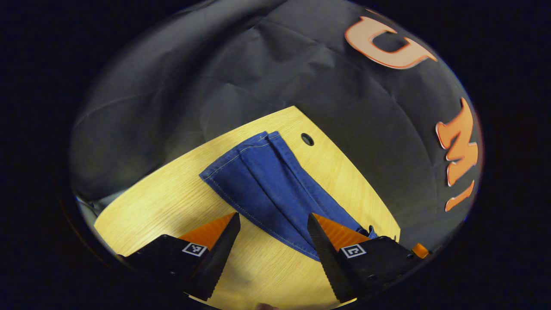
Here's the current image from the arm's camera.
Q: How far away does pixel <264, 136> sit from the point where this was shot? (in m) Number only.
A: 0.360
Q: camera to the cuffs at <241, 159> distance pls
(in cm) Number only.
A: 28.7
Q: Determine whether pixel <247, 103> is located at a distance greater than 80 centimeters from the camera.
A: no
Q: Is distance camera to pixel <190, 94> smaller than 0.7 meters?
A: yes
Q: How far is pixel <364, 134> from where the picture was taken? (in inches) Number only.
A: 19.1
